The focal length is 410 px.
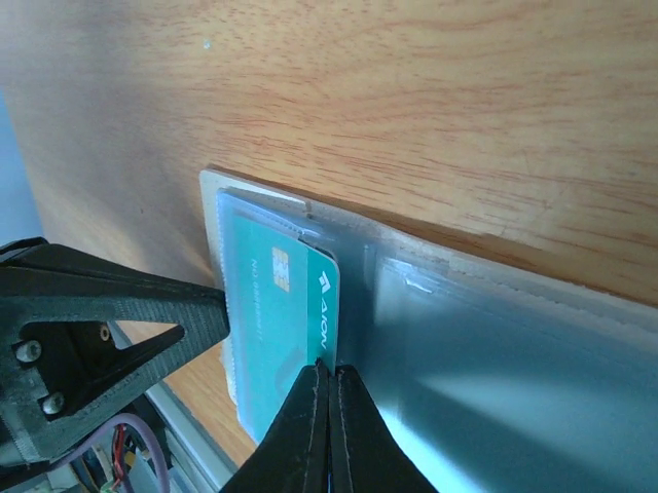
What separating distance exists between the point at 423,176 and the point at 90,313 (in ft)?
0.380

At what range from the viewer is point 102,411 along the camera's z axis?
0.141 metres

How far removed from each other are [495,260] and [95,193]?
0.881 ft

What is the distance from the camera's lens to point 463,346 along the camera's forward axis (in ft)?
0.265

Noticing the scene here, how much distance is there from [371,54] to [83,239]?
32.9 cm

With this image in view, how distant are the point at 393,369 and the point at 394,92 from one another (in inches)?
2.47

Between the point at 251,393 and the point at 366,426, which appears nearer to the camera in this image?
the point at 366,426

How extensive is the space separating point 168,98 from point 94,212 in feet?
0.563

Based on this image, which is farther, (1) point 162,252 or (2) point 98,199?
(2) point 98,199

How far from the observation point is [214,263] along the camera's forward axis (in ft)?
0.518

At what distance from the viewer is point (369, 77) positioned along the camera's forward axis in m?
0.082

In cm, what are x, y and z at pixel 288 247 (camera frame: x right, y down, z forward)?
(-0.9, 0.1, 10.2)

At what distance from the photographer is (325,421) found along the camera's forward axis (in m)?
0.071

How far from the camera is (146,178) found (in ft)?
0.622

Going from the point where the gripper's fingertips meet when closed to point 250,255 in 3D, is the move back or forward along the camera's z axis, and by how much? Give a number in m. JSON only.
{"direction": "forward", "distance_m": 0.025}

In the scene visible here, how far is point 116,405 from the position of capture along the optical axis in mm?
143

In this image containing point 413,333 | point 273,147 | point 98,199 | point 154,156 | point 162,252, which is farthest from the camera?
point 98,199

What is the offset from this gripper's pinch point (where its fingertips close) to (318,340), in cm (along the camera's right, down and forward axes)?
(-0.3, -1.0, 0.3)

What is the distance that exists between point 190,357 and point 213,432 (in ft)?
0.335

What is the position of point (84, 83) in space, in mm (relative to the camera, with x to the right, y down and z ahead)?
(-131, -87, 217)

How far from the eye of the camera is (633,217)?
2.21 inches

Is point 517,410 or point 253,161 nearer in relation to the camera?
point 517,410

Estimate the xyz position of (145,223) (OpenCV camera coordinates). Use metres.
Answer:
(-0.094, -0.010, 0.209)

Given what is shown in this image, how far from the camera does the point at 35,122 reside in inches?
13.61

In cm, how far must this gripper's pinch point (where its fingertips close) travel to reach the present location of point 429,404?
2.3

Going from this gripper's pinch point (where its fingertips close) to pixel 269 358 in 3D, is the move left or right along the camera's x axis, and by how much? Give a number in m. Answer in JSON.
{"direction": "left", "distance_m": 0.018}

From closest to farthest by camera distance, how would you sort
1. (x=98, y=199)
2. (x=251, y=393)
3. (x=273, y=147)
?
(x=273, y=147) < (x=251, y=393) < (x=98, y=199)
